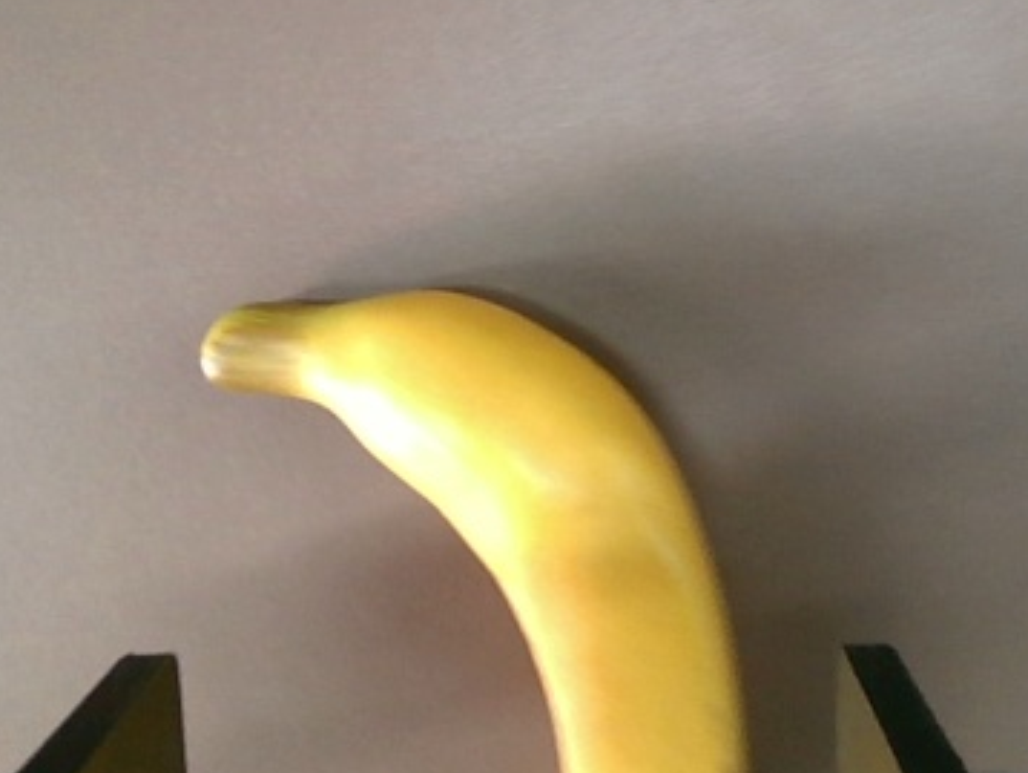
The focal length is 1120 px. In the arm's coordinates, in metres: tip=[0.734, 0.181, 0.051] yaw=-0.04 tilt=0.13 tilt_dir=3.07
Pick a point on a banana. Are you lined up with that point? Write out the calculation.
Banana: at (581, 530)
Going straight down, the gripper lands at: (549, 598)
Gap right in the picture ≈ 0.006 m
Gap up in the picture ≈ 0.012 m
Picture right, in the arm's axes = (cos(yaw), sin(yaw)) = (cos(-0.04), sin(-0.04)) = (0.999, -0.040)
Picture up, in the arm's axes = (-sin(yaw), cos(yaw)) = (0.040, 0.999)
Move = gap right × picture right + gap up × picture up = 0.006 × (0.999, -0.040) + 0.012 × (0.040, 0.999) = (0.006, 0.012) m
Target = tip + move = (0.734, 0.181) + (0.006, 0.012) = (0.740, 0.193) m
Distance to move = √(0.006² + 0.012²) = 0.013 m
Lined up (within 0.02 m)? 0.013 < 0.02, so yes
